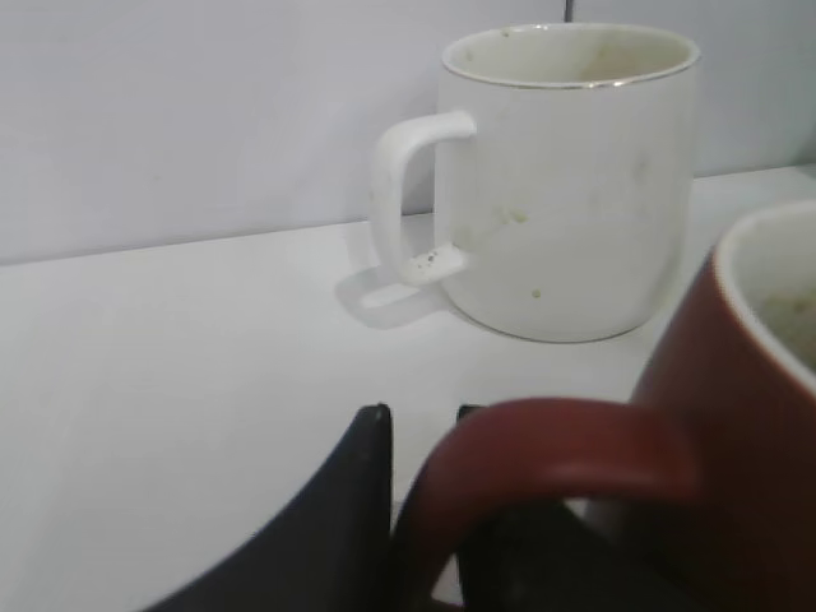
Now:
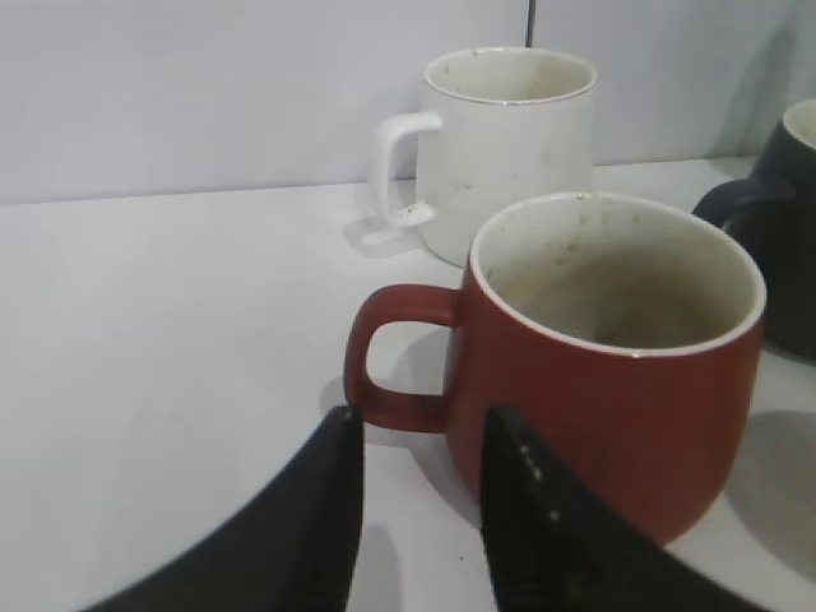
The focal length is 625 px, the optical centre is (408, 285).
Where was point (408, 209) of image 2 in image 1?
[429, 256]
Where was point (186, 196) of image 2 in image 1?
[119, 256]
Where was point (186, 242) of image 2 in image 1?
[112, 322]
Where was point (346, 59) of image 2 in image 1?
[325, 57]
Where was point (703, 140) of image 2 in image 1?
[792, 142]
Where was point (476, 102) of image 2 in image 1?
[531, 86]
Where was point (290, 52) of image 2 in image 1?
[248, 52]
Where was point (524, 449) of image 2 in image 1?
on the gripper
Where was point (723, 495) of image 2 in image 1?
out of view
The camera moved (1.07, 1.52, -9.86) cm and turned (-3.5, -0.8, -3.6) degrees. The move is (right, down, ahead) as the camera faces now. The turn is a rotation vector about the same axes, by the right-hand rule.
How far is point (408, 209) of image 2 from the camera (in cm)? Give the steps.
Match in image 1: (429, 256)
Lens distortion: small
With the camera's turn undone = (429, 256) rotated by (3.5, 0.8, 3.6) degrees = (441, 219)
Parallax in x = 441 − 408 = 33 px
Pixels from centre = 441 − 408 = 33 px
Depth = (focal length × move right − pixels from centre × move ahead) / parallax = (625 × 1.07 − 33 × (-9.86)) / 33 = (668.75 − (-325.38)) / 33 = 994.13 / 33 = 30.1 cm
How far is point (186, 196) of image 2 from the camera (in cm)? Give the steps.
Match in image 1: (119, 256)
Lens distortion: small
With the camera's turn undone = (119, 256) rotated by (3.5, 0.8, 3.6) degrees = (132, 200)
Parallax in x = 132 − 186 = -54 px
Pixels from centre = 132 − 408 = -276 px
Depth = (focal length × move right − pixels from centre × move ahead) / parallax = (625 × 1.07 − (-276) × (-9.86)) / (-54) = (668.75 − 2721.36) / (-54) = -2052.61 / (-54) = 38.0 cm
